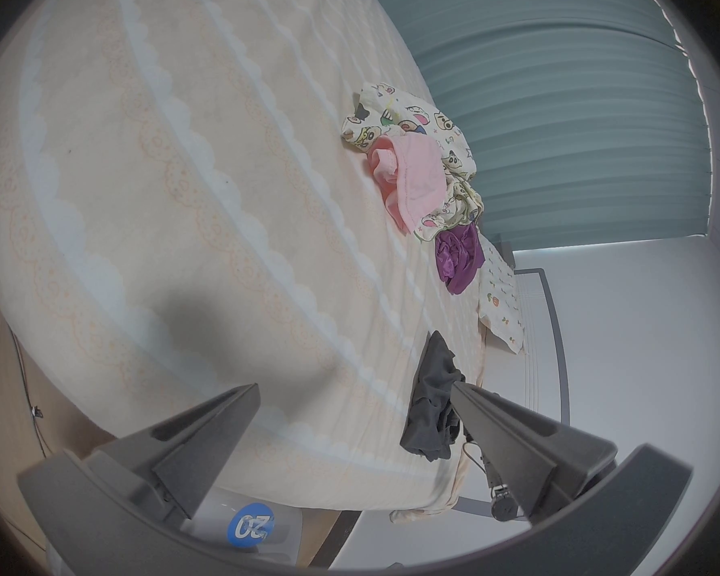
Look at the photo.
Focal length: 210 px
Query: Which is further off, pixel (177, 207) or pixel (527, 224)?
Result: pixel (527, 224)
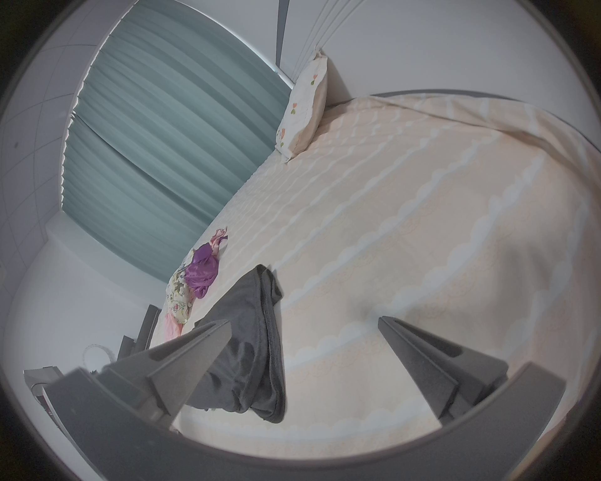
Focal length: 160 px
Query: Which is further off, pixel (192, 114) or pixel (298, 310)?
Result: pixel (192, 114)
